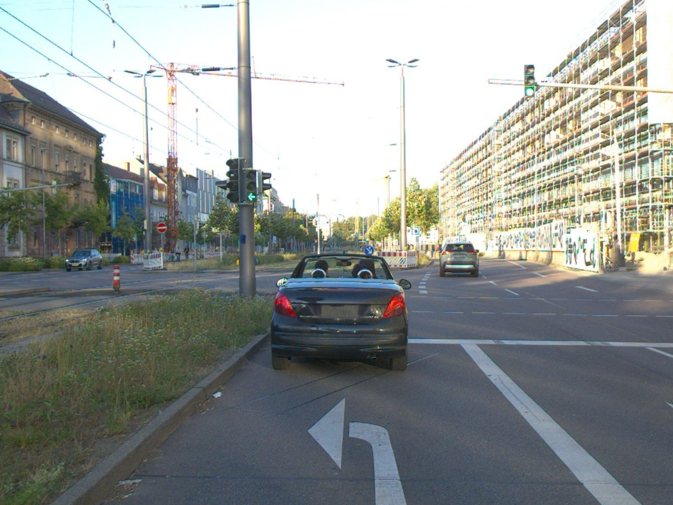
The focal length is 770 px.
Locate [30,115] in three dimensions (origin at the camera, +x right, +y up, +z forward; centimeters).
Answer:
(-2933, 1259, 7620)

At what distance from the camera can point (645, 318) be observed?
53.4ft

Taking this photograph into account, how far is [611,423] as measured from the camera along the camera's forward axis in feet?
21.5

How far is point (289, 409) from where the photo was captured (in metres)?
7.16

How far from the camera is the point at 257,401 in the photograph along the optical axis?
751 centimetres

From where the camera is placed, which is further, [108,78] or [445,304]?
[108,78]

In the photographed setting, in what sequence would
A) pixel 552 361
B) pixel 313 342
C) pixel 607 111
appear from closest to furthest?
pixel 313 342
pixel 552 361
pixel 607 111

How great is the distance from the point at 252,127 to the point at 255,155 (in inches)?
27.8

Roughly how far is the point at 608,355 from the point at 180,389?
6159mm

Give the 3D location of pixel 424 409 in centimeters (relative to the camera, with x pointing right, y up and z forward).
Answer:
(81, -138, 710)

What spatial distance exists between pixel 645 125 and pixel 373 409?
59522mm

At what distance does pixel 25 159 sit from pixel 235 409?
7366 cm

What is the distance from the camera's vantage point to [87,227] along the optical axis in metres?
81.6

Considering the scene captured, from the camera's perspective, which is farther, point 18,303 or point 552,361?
point 18,303

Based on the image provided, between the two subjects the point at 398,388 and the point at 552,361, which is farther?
the point at 552,361

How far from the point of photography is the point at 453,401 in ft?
24.8

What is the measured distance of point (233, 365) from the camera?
9014 millimetres

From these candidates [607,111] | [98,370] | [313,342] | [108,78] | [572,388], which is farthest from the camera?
[607,111]

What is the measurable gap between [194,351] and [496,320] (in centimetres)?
785

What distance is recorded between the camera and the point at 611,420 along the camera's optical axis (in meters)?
6.73

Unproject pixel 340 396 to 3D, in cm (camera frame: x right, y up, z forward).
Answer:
(5, -137, 774)

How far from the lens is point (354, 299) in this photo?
902cm

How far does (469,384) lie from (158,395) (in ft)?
11.2
